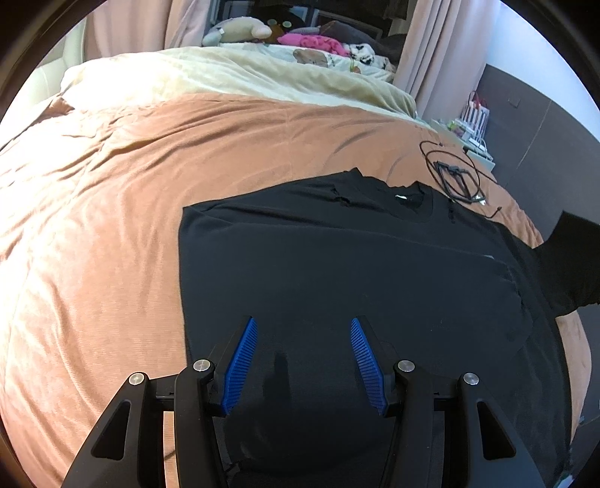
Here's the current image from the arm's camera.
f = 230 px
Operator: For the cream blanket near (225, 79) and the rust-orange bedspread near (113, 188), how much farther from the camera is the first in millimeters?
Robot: It's 227 millimetres farther away.
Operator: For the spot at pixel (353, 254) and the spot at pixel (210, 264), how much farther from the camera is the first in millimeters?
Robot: It's 38 millimetres farther away.
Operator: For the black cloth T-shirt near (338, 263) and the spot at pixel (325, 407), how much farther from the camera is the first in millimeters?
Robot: It's 88 millimetres farther away.
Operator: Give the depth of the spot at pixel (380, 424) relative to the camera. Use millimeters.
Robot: About 131 millimetres from the camera.
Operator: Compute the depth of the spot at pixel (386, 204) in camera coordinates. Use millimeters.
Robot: Maybe 313 millimetres.
